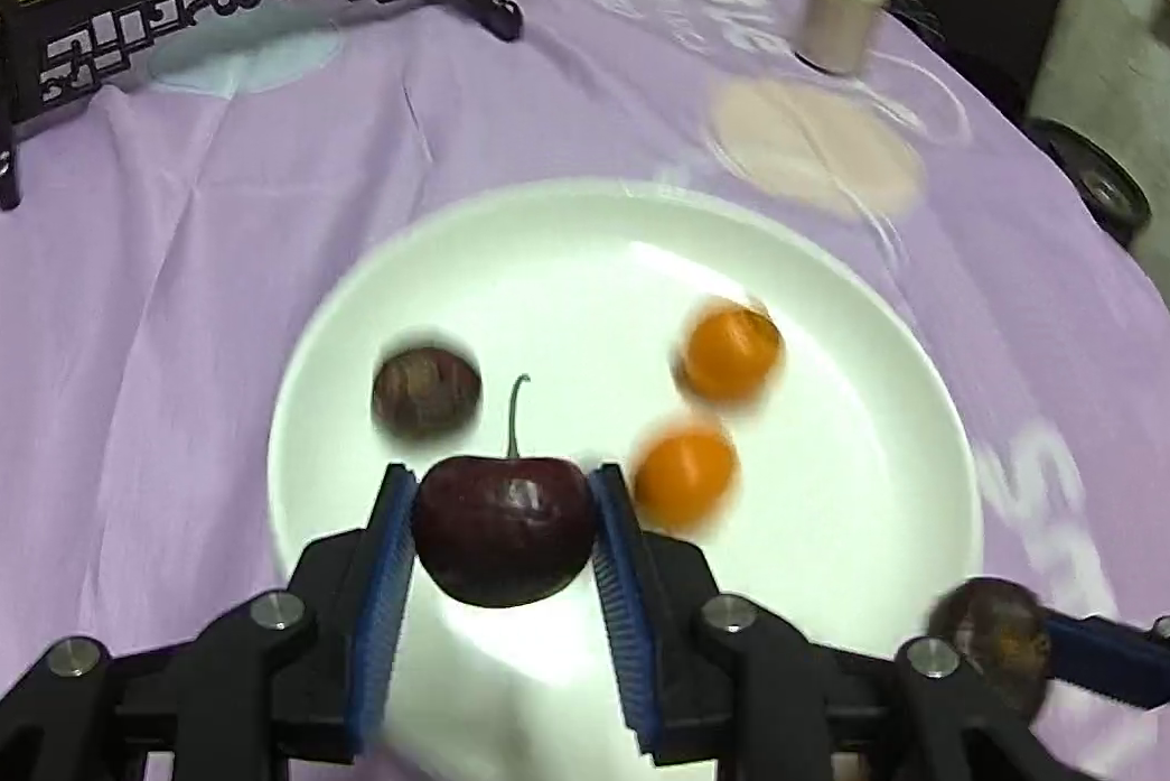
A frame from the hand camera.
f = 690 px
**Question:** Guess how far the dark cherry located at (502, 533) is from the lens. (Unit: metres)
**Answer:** Maybe 0.103m.

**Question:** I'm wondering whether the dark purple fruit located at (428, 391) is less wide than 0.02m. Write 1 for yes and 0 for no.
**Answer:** 0

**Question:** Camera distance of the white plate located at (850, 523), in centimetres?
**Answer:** I'd estimate 22.8cm.

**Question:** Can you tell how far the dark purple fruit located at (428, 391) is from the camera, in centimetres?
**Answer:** The depth is 23.4cm.

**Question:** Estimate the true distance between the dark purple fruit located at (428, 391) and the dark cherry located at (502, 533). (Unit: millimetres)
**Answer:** roughly 134mm

